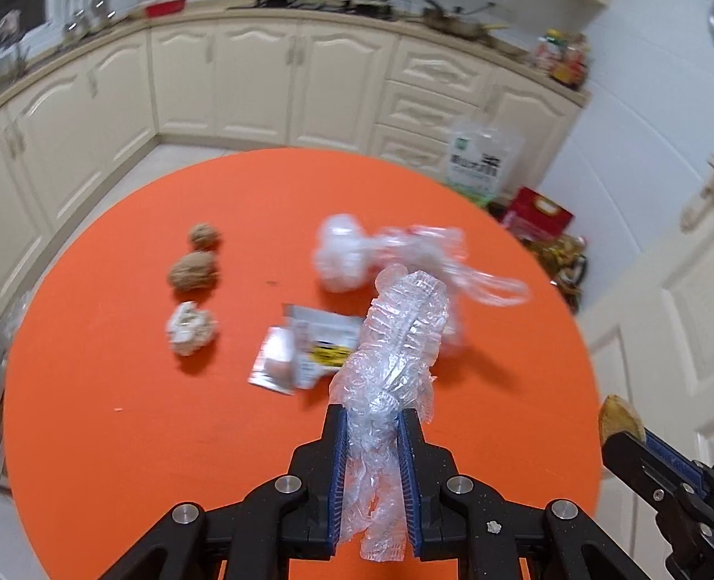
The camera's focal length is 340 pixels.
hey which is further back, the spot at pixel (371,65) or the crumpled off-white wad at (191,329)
the spot at pixel (371,65)
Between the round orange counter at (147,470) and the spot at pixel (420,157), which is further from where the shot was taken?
the spot at pixel (420,157)
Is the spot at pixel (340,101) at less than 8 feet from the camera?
yes
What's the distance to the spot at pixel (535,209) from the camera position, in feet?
3.9 feet
